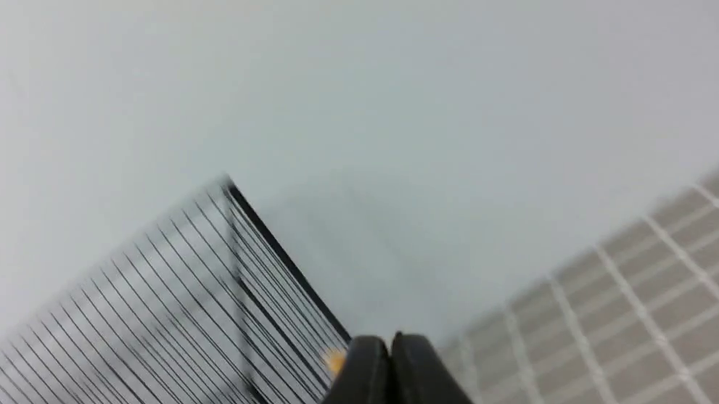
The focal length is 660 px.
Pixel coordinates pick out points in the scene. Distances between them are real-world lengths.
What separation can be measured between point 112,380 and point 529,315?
0.398 meters

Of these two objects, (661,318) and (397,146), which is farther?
(397,146)

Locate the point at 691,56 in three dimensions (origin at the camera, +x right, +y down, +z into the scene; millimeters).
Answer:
(267, -117, 531)

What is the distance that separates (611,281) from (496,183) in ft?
0.411

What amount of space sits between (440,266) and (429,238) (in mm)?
29

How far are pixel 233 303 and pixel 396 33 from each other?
0.284 m

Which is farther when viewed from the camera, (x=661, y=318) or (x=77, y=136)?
(x=77, y=136)

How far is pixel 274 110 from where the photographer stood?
556 mm

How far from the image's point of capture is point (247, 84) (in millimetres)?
549

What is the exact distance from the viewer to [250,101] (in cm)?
55.4

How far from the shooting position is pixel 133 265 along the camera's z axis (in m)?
0.602

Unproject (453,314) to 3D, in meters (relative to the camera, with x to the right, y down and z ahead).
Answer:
(0.088, 0.105, 0.611)

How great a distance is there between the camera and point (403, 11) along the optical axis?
528 millimetres

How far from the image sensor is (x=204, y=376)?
2.085 ft

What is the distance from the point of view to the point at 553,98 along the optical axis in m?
0.546

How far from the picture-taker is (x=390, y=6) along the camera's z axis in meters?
0.527

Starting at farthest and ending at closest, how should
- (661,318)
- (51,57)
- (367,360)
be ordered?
(51,57), (661,318), (367,360)

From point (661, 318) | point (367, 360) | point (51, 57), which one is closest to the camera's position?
point (367, 360)

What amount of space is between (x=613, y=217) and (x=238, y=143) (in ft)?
1.093

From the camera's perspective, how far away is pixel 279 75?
54.6 centimetres

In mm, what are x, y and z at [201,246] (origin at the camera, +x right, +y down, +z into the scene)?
(-142, 40, 595)

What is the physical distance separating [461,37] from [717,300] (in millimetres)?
270
